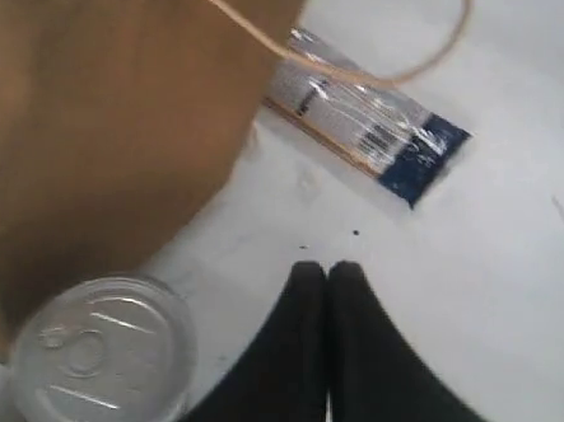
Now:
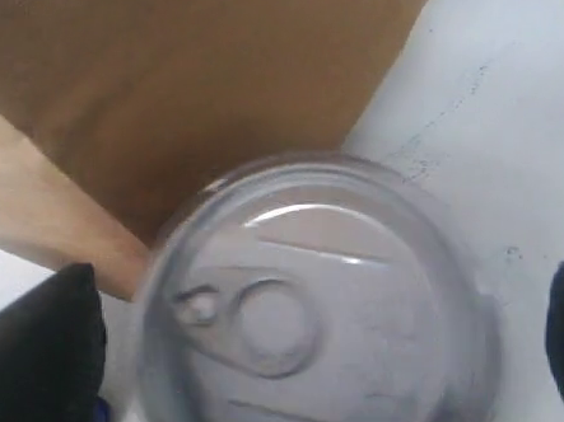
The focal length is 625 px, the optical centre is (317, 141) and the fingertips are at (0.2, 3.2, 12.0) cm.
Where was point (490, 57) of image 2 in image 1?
[250, 233]
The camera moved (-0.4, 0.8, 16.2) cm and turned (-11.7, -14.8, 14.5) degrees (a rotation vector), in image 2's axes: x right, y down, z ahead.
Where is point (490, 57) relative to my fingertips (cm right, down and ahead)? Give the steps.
Same point in image 1: (250, 233)
Lens distortion: small
Without the rotation = (250, 233) rotated by (11.7, 14.8, -14.5) degrees = (420, 99)
Parallax in x = 420 - 490 = -70 px
Pixels from centre = 420 - 317 = 103 px
Depth = (focal length * move right - pixels from centre * move ahead) / parallax = (625 * (-0.4) - 103 * 16.2) / (-70) = (-250 - 1668.6) / (-70) = -1918.6 / (-70) = 27.4 cm
Right of the camera = (x - centre x) * depth / focal length = (490 - 317) * 27.4 / 625 = 7.6 cm
Down from the camera = (y - centre y) * depth / focal length = (57 - 141) * 27.4 / 625 = -3.7 cm
From the fingertips = (right, down, depth) - fingertips = (7.6, -3.7, 27.4) - (0.2, 3.2, 12.0) = (7.4, -6.9, 15.4) cm
Is that point where the fingertips would close? no
